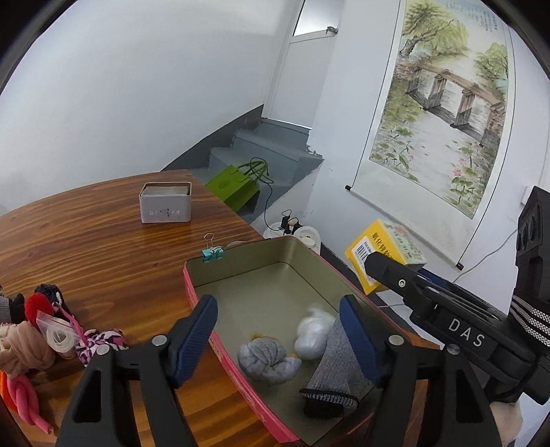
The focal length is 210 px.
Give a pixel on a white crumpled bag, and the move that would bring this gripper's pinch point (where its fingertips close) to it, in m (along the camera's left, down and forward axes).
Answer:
[315, 332], offset (-0.041, 0.064, 0.085)

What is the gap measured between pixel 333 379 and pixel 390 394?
0.125 m

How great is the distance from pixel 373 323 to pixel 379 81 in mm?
1288

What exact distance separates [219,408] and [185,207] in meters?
0.347

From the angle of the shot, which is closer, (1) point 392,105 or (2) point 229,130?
(1) point 392,105

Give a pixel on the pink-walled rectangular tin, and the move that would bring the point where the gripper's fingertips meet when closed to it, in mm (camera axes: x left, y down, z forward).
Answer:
[220, 347], offset (50, 56, 32)

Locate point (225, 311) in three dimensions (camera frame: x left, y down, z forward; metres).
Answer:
(0.066, 0.087, 0.253)

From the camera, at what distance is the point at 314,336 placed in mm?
213

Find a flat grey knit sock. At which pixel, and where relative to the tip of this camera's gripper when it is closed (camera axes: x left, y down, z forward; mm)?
[339,368], offset (-55, 78, 30)

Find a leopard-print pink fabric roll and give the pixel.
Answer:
(100, 342)

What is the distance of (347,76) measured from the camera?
0.970m

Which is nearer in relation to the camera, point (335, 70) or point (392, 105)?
point (392, 105)

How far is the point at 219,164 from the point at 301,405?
1.741m

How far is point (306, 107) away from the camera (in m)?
1.385

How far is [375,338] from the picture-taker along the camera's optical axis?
0.255 ft

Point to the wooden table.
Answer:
(86, 241)

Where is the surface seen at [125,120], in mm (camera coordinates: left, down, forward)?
(1175, -941, 1112)

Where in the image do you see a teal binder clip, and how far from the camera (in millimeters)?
(213, 254), 253 millimeters

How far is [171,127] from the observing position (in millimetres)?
1391

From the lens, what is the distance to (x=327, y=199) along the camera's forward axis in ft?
4.417

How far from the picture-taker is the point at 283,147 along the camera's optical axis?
4.538 feet

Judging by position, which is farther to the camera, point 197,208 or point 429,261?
point 429,261

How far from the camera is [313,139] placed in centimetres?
134.1
